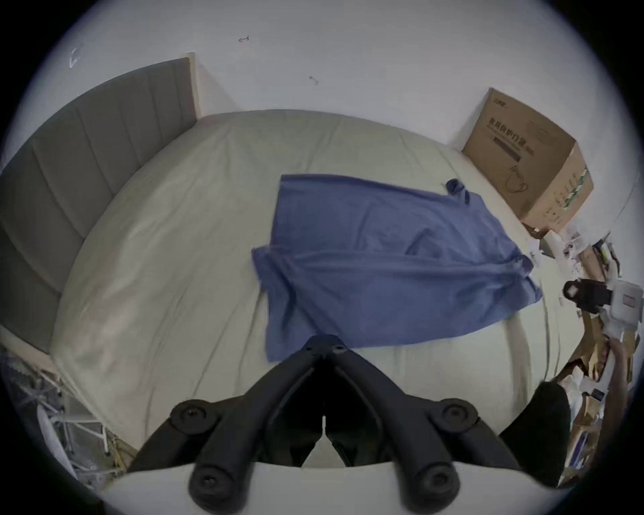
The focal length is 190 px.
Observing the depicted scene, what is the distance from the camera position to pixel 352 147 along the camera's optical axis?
1.674 ft

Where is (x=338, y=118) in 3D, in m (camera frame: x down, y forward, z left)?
(-0.618, 0.695, -0.070)

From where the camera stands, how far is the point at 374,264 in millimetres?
281

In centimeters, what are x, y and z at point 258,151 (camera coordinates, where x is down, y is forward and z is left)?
(-28.2, 43.6, 16.8)

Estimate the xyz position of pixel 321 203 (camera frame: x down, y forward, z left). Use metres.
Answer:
(-0.102, 0.341, 0.001)

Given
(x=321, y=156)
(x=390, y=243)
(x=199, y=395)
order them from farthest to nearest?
(x=321, y=156), (x=390, y=243), (x=199, y=395)

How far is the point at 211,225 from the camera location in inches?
11.27

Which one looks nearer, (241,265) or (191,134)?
(241,265)

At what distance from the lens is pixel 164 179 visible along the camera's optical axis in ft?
1.164

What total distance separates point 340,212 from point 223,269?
21.6cm

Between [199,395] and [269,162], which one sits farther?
[269,162]

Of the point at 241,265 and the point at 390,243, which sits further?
the point at 390,243

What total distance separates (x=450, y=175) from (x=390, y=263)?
533 millimetres

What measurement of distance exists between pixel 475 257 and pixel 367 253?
0.833 ft

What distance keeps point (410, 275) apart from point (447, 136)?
1.067 metres

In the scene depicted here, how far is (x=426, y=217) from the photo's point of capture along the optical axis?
36.8 cm

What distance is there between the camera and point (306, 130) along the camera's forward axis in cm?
55.2

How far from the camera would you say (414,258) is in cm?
28.8

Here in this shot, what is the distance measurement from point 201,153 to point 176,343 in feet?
1.686

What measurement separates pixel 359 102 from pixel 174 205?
898mm

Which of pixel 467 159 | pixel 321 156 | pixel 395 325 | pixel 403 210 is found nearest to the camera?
pixel 395 325

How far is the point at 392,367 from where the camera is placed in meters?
0.203

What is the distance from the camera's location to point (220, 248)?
264mm
